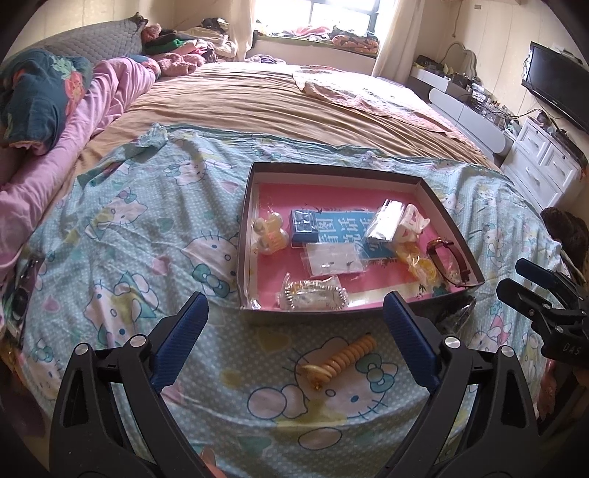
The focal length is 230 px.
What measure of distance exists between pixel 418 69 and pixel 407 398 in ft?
9.798

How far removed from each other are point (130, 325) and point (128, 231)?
14.2 cm

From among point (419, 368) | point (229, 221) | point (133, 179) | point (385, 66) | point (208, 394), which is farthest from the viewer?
point (385, 66)

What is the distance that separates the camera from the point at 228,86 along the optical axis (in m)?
0.765

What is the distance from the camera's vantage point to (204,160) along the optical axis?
1.159 ft

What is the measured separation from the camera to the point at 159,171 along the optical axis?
0.353m

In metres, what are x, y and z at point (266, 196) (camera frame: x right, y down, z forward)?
(-0.040, -0.057, 0.326)

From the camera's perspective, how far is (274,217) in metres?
0.243

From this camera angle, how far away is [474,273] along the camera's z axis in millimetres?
239

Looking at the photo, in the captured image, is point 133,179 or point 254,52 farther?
point 254,52

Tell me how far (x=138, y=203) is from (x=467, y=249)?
50.0 cm

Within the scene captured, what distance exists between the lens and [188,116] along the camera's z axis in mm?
516

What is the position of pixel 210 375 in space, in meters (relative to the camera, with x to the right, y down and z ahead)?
(-0.073, 0.123, 0.160)

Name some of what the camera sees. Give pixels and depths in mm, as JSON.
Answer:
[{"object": "soft sheet", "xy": [147, 235], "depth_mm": 259}, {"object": "yellow coil", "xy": [341, 359], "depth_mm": 175}]

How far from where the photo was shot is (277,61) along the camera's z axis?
1911 millimetres

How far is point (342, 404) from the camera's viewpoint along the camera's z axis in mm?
157

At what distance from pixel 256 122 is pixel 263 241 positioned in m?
0.398

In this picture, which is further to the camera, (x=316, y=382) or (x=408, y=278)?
(x=408, y=278)
